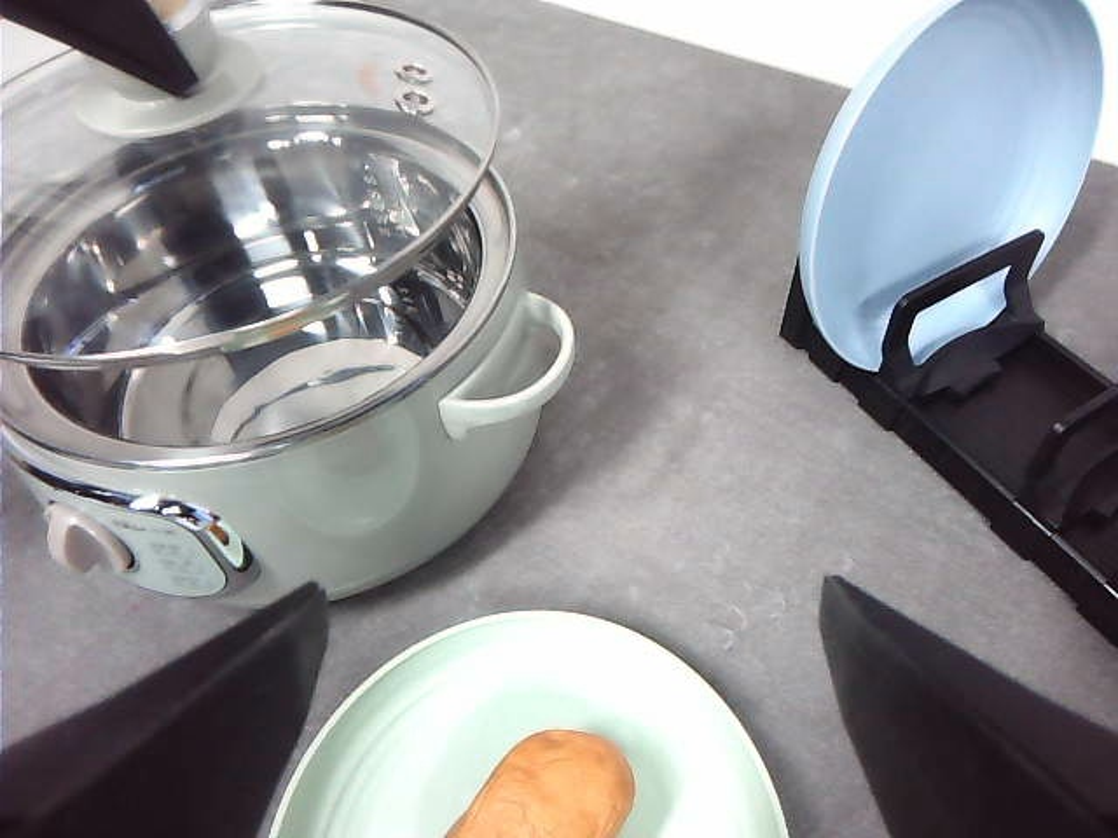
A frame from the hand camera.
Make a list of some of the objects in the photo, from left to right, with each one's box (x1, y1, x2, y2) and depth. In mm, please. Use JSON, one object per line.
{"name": "light green plate", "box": [271, 611, 788, 838], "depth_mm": 344}
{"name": "brown sweet potato", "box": [447, 730, 636, 838], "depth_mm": 286}
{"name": "black dish rack", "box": [781, 230, 1118, 644], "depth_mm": 440}
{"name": "light blue plate", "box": [800, 0, 1102, 370], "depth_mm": 420}

